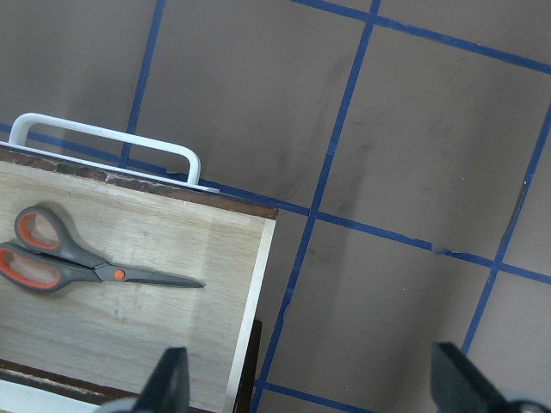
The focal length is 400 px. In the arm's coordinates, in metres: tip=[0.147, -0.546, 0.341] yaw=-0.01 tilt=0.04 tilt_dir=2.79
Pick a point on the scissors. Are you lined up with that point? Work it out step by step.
Scissors: at (56, 261)
Going straight down, the gripper lands at: (297, 230)
Offset right in the image ≈ -0.234 m
Offset up in the image ≈ -0.008 m
Image right, in the arm's axes = (cos(yaw), sin(yaw)) = (cos(-0.01), sin(-0.01)) = (1.000, -0.010)
Image up, in the arm's axes = (-sin(yaw), cos(yaw)) = (0.010, 1.000)
Move = offset right × image right + offset up × image up = -0.234 × (1.000, -0.010) + (-0.008) × (0.010, 1.000) = (-0.234, -0.006) m
Goal = tip + move = (0.147, -0.546) + (-0.234, -0.006) = (-0.087, -0.552) m
Distance to move = √((-0.234)² + (-0.006)²) = 0.234 m
Lined up (within 0.02 m)? 0.234 ≥ 0.02, so no
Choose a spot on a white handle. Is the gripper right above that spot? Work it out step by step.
White handle: at (26, 120)
Going straight down, the gripper lands at: (297, 230)
Offset right in the image ≈ -0.236 m
Offset up in the image ≈ 0.123 m
Image right, in the arm's axes = (cos(yaw), sin(yaw)) = (cos(-0.01), sin(-0.01)) = (1.000, -0.010)
Image up, in the arm's axes = (-sin(yaw), cos(yaw)) = (0.010, 1.000)
Move = offset right × image right + offset up × image up = -0.236 × (1.000, -0.010) + 0.123 × (0.010, 1.000) = (-0.235, 0.125) m
Goal = tip + move = (0.147, -0.546) + (-0.235, 0.125) = (-0.088, -0.421) m
Distance to move = √((-0.235)² + 0.125²) = 0.266 m
Lined up (within 0.02 m)? 0.266 ≥ 0.02, so no
